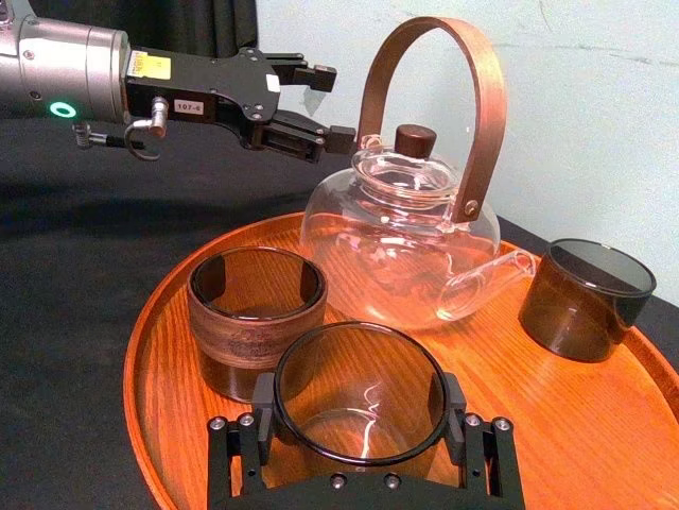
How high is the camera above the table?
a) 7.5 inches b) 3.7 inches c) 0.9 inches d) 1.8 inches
a
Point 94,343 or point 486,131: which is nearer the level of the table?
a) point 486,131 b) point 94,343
b
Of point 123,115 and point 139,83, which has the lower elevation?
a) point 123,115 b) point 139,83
a
